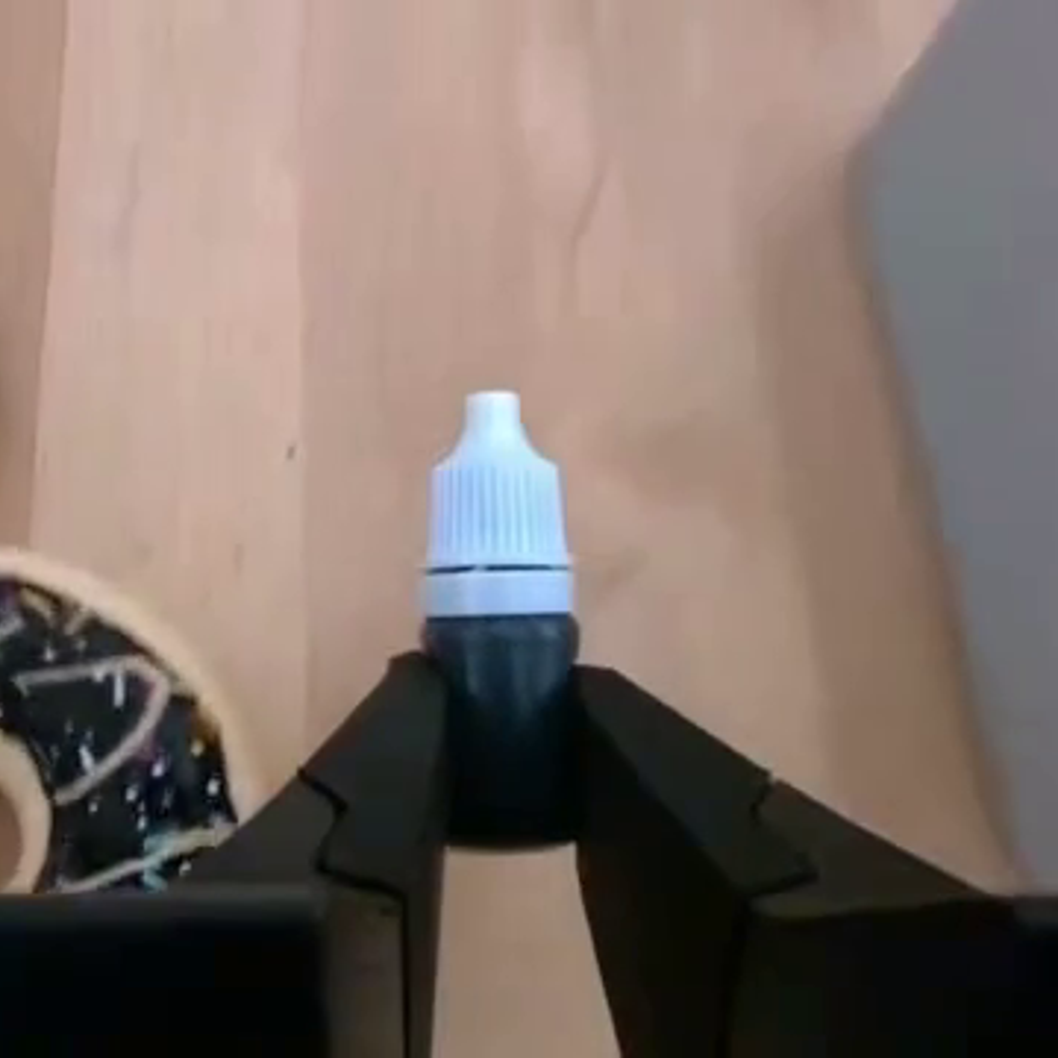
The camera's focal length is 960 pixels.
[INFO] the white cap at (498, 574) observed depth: 9.8 cm
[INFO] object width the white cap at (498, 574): 1.4 cm
